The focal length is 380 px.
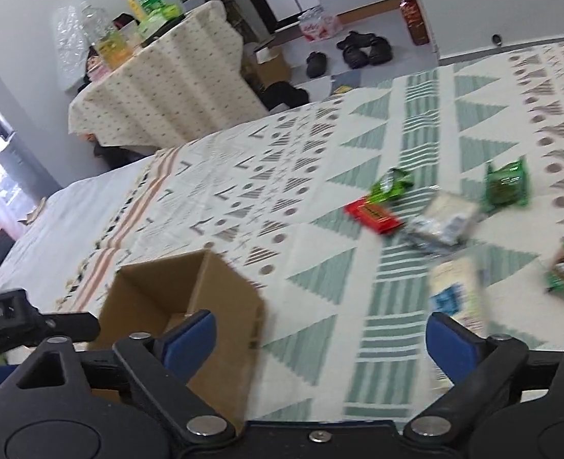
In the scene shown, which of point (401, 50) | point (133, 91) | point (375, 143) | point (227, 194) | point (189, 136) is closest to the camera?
point (375, 143)

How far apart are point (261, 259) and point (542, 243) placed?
309 millimetres

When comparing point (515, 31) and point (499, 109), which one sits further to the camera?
point (515, 31)

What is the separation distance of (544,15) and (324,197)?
4.521 feet

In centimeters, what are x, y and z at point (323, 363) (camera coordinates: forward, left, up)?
(31.4, -3.4, -11.5)

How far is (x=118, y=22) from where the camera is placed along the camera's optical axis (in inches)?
55.97

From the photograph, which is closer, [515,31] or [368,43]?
[515,31]

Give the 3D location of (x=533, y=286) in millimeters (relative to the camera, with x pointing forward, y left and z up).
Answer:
(256, -200, -47)

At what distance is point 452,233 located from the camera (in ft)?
1.021

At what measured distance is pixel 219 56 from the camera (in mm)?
980

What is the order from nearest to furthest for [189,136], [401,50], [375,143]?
[375,143], [189,136], [401,50]

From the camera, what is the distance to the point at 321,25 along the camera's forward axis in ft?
7.559

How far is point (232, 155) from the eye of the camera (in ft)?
2.385

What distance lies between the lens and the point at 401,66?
1602 millimetres

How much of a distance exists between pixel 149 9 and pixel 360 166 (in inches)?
35.96

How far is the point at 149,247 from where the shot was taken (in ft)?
2.074

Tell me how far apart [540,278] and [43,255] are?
1.134 metres

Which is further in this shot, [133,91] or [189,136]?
[189,136]

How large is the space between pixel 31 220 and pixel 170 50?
90.8cm

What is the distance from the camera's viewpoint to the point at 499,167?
1.178ft

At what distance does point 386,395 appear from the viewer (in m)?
0.264

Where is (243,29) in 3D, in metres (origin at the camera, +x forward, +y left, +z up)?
(3.031, 0.371, 1.747)

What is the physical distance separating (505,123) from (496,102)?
5.5cm
